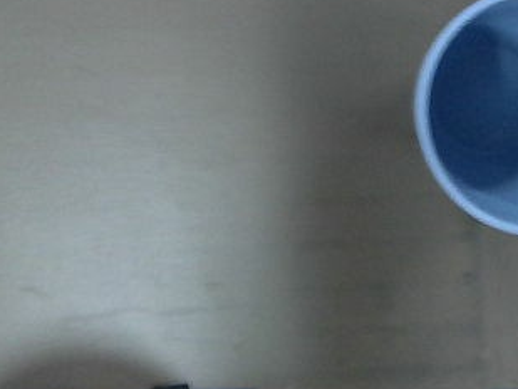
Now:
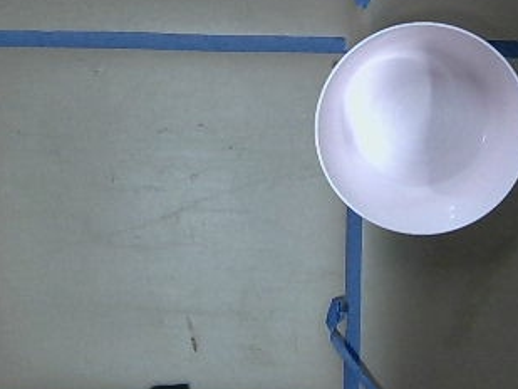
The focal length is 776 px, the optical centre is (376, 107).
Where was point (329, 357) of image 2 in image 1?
out of view
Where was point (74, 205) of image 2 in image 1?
out of view
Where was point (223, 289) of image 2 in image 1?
out of view
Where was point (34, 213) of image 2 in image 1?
out of view
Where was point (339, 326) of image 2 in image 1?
out of view
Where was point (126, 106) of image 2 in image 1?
out of view
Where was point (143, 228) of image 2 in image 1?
out of view
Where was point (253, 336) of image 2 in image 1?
out of view
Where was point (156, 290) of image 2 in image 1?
out of view
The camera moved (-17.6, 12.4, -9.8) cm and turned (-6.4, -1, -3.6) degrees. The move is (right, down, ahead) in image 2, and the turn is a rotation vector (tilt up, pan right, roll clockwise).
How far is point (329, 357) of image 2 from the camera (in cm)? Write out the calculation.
Match in image 1: out of view, so can't triangulate
Depth by eye ≈ 50.1 cm
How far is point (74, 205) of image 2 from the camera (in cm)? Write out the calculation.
Match in image 1: out of view, so can't triangulate
Depth by eye ≈ 48.6 cm
